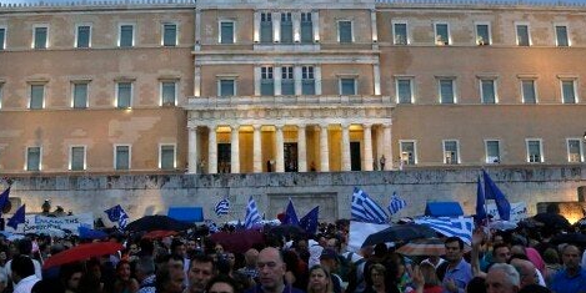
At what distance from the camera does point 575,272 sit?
628 centimetres

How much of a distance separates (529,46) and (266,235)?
120ft

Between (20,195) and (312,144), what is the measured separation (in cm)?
1811

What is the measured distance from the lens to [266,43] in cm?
3940

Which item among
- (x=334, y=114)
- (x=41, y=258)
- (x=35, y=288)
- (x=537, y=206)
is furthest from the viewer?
(x=334, y=114)

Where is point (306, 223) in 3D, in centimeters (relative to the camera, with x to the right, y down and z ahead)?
(37, 208, 1652)

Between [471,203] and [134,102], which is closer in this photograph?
[471,203]

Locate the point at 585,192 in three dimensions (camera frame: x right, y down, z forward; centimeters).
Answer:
(1337, 212, 2828)

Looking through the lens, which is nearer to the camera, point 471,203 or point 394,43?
point 471,203

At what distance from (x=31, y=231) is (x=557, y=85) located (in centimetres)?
3525

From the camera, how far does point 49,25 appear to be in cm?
4032

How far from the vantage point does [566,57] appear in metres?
42.3

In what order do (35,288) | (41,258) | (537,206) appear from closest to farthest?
(35,288) → (41,258) → (537,206)

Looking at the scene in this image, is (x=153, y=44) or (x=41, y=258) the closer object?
(x=41, y=258)

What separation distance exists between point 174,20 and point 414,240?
112 ft

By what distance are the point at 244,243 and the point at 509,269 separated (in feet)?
19.0

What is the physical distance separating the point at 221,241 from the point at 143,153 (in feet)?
98.7

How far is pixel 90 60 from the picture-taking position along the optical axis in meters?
40.0

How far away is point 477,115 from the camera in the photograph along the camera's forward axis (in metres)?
40.7

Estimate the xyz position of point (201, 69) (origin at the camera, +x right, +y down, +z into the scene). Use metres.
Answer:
(-5.85, -4.97, 39.37)

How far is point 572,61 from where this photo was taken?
42332mm

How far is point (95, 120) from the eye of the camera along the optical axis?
39.1 m

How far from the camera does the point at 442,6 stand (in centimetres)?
4186
